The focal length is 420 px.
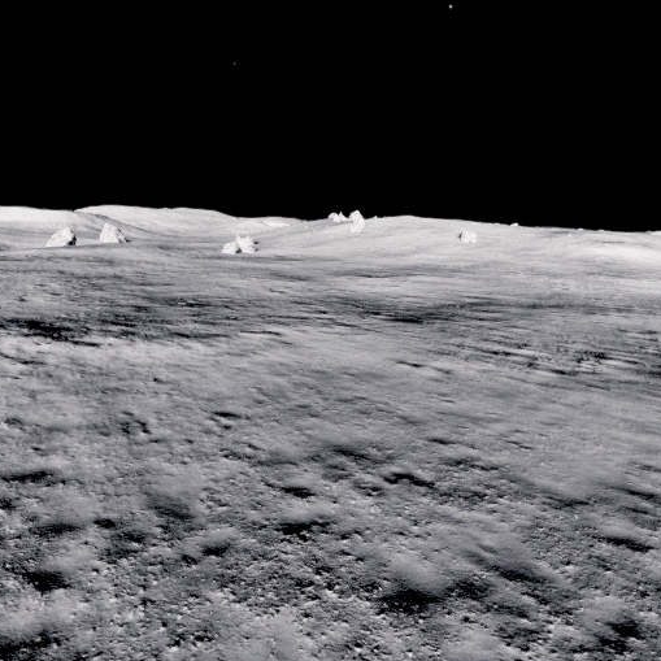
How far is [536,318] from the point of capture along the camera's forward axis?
28448 millimetres

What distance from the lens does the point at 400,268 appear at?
58.2 metres

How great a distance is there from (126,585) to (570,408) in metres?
12.6

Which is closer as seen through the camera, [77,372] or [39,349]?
[77,372]

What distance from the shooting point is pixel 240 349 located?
59.1ft

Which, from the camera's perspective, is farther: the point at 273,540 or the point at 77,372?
the point at 77,372

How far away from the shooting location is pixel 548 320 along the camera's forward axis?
2814 cm

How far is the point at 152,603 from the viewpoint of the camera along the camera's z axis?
19.3 feet

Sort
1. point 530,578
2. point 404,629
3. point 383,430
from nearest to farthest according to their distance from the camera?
1. point 404,629
2. point 530,578
3. point 383,430

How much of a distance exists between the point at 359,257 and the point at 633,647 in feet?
216

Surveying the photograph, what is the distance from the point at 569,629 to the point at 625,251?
251 feet

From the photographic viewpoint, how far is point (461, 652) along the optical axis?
546 centimetres

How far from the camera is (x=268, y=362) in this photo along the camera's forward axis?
645 inches

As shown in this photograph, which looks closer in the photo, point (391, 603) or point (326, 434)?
point (391, 603)

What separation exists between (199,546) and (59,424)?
245 inches

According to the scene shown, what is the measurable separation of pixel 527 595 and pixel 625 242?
264 ft

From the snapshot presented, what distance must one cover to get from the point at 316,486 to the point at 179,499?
2.62 m

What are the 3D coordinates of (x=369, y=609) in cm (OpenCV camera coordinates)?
(52, 376, 597)

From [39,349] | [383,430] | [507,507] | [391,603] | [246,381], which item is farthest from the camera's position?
[39,349]

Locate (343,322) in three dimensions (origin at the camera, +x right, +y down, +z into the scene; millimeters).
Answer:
(744, -522, 24521)

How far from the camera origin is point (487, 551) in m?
7.14

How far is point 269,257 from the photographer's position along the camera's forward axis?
69988 mm

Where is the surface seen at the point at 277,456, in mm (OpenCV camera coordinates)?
(-1220, 2830, 9678)
